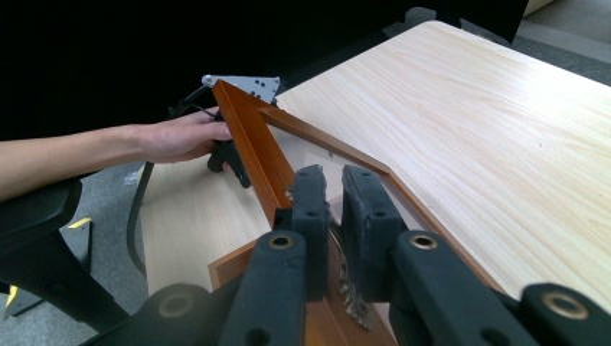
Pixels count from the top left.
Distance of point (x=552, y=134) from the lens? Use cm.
36.0 cm

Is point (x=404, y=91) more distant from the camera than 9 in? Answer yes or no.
yes

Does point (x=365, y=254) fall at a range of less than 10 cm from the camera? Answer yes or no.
yes

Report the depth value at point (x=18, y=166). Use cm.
35.2 cm

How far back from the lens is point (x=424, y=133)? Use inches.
16.2 in

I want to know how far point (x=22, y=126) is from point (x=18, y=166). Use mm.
503 mm

